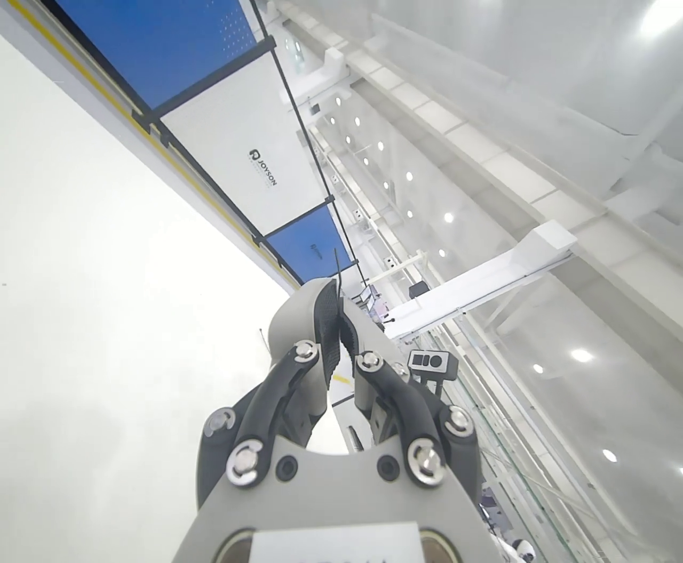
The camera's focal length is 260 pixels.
State how much farther from the camera the surface at x=185, y=158 is than the surface at x=150, y=135.

0.9 feet.

What's the camera's distance to the surface at x=601, y=417?

10.6 feet.

the depth at the surface at x=348, y=165?

21.2 feet.

